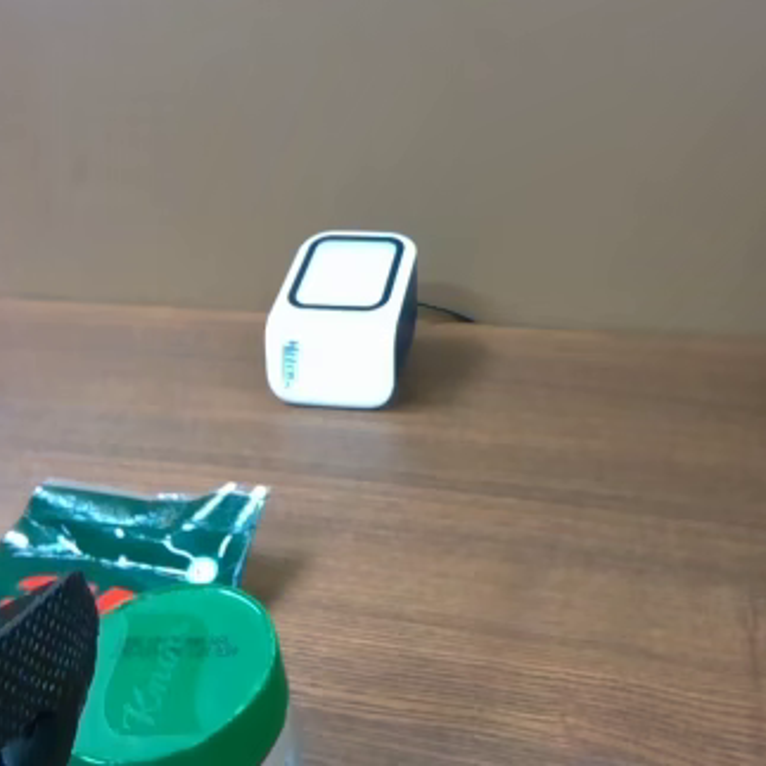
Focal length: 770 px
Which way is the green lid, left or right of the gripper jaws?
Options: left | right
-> left
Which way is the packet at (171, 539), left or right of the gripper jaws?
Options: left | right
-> left
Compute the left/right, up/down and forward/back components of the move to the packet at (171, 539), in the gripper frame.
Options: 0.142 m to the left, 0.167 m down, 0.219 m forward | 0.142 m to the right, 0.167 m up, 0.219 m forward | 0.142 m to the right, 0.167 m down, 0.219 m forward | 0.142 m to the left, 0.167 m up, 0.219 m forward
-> 0.142 m to the left, 0.167 m down, 0.219 m forward
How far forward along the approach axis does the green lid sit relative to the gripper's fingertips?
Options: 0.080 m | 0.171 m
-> 0.080 m
